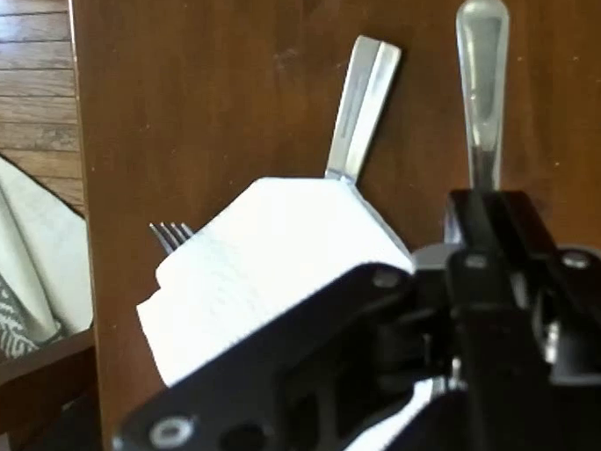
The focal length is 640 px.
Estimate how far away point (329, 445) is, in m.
0.105
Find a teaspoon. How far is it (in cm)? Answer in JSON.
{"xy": [482, 75], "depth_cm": 16.8}
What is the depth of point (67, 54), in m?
1.300
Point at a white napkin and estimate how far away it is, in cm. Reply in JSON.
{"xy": [282, 244], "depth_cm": 26.3}
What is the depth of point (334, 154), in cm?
25.8
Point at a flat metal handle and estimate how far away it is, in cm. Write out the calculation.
Position in the image: (360, 110)
Opposite edges: (344, 180), (380, 40)
Size in pixels = sqrt((380 - 344)**2 + (180 - 40)**2) = 145 px
Physical size ~ 5.7 cm
Depth = focal length * physical size / size in pixels = 640 * 5.7 / 145 = 25.2 cm
